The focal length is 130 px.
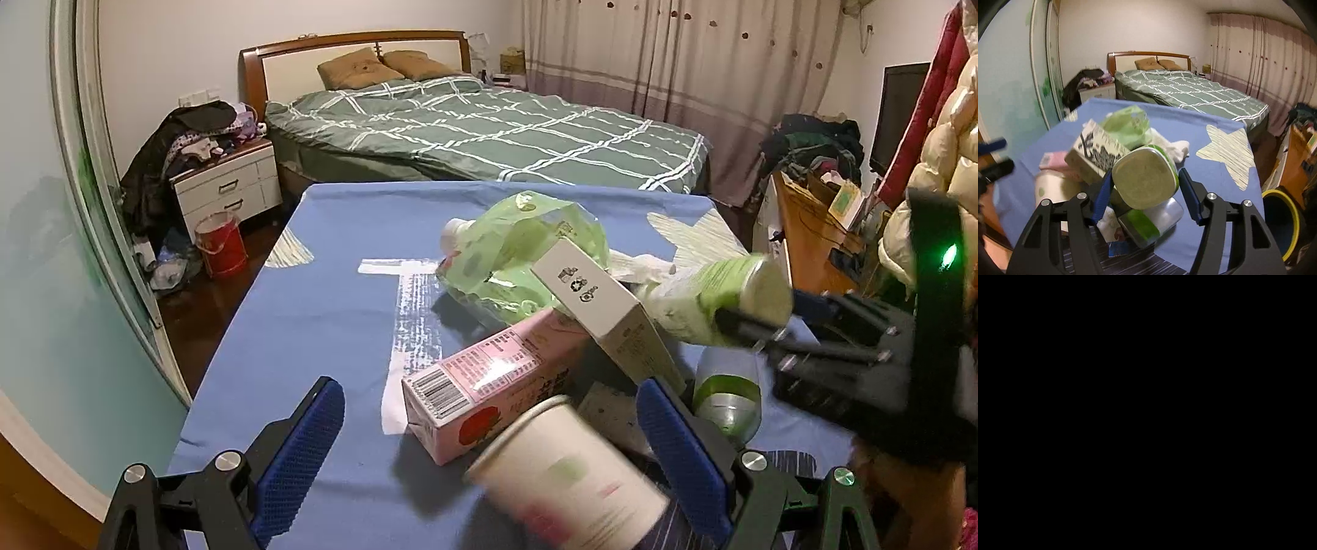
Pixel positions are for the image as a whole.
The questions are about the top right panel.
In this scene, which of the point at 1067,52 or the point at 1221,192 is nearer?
the point at 1221,192

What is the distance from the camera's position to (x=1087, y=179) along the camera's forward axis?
5.91 inches

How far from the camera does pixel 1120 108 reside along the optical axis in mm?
448

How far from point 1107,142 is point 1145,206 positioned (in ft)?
0.376

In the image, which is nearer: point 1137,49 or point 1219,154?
point 1219,154

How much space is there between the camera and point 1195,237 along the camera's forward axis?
0.442 feet

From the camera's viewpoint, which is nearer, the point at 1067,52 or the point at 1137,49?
the point at 1067,52

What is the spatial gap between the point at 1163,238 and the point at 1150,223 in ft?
0.175

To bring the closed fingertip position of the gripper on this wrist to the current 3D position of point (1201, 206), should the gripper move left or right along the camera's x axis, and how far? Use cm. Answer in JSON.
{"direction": "right", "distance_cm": 3.3}

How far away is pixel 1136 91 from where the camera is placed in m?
1.392

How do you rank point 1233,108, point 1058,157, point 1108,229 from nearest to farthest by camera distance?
point 1108,229, point 1058,157, point 1233,108

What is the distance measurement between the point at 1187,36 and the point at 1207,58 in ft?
2.795

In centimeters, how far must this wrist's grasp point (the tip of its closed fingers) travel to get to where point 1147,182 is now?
3.0

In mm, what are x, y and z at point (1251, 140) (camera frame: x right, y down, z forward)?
(1140, 24, 1074)

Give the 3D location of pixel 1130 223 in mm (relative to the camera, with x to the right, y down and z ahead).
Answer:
(-17, 91, 119)

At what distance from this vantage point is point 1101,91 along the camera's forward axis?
1.811 metres

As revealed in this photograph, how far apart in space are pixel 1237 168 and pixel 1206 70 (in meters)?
3.468

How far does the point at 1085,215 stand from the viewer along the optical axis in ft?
0.195

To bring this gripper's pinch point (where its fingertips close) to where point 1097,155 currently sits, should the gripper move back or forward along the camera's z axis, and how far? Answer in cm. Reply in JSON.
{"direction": "forward", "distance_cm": 2.7}

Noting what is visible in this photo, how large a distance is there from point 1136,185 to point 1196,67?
3.506 m

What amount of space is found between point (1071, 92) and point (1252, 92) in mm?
3404

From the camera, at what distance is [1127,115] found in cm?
28.5

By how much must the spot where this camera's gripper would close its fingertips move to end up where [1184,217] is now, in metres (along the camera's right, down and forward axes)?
(0.056, 0.082, 0.035)

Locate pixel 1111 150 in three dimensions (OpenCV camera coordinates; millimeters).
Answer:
(-51, 17, 182)

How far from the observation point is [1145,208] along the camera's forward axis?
0.101 metres

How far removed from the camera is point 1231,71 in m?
2.222

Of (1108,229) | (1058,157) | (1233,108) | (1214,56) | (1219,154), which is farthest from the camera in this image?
(1214,56)
